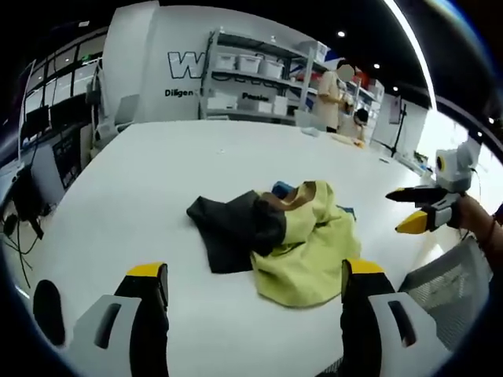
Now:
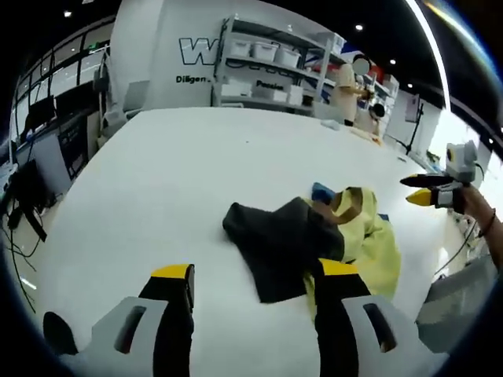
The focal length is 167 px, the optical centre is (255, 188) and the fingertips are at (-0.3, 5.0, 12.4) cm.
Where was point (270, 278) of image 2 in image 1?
[223, 254]
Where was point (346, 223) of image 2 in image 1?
[293, 209]
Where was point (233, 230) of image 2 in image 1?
[195, 216]
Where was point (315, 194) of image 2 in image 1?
[274, 190]
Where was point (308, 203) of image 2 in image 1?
[258, 194]
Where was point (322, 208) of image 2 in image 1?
[270, 197]
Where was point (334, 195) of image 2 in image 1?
[290, 190]
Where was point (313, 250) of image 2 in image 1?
[257, 230]
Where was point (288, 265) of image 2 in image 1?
[237, 244]
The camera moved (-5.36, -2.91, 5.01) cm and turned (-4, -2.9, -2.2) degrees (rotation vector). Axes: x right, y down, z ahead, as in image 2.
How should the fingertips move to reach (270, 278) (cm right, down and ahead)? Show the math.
Match in image 1: (223, 254)
Lens distortion: too large to triangulate
Depth by eye: about 16.7 cm
Right of the camera: about 1.7 cm
Down from the camera: about 10.0 cm
From the fingertips = (right, down, depth) - fingertips = (1.7, 10.0, 16.7) - (-0.3, 5.0, 12.4) = (2.0, 5.0, 4.3) cm
Would the fingertips close on that exact spot? no
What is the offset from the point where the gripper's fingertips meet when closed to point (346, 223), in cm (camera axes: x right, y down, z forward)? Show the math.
Match in image 1: (293, 209)
Lens distortion: too large to triangulate
Depth by eye: about 20.4 cm
Right of the camera: about 12.6 cm
Down from the camera: about 4.9 cm
From the fingertips = (right, down, depth) - fingertips = (12.6, 4.9, 20.4) - (-0.3, 5.0, 12.4) = (12.9, -0.1, 8.0) cm
Would the fingertips close on that exact spot? no
